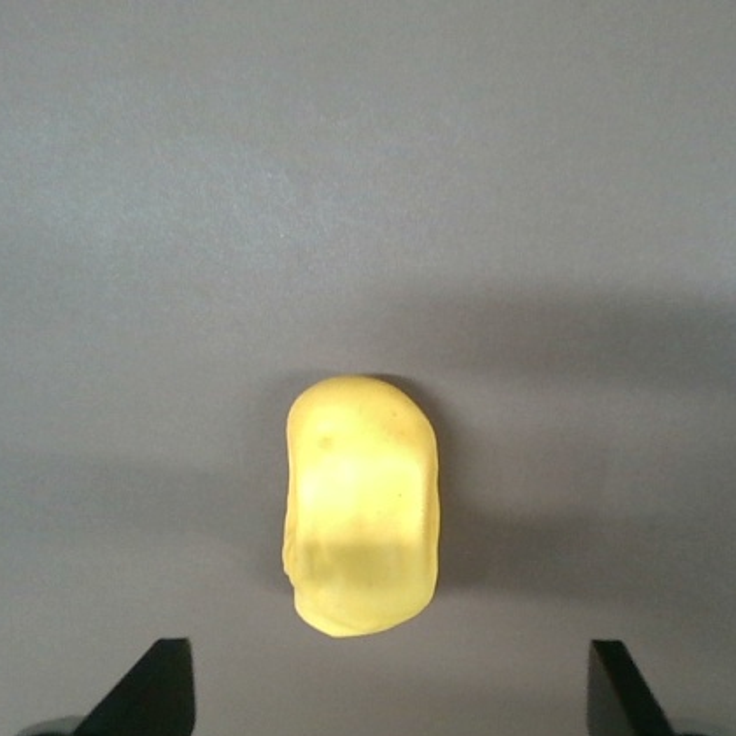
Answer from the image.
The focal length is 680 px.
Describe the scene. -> A smooth, rounded yellow lump rests on a plain grey surface, with soft shadows around it. The dark tips of a gripper show at the two bottom corners.
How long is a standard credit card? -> A standard credit card is about 8.6 centimetres long.
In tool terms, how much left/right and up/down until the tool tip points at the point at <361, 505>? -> 1.2cm to the left, then 3.5cm up.
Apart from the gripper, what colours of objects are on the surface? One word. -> Yellow
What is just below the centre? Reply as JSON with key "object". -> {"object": "smooth yellow rounded lump"}
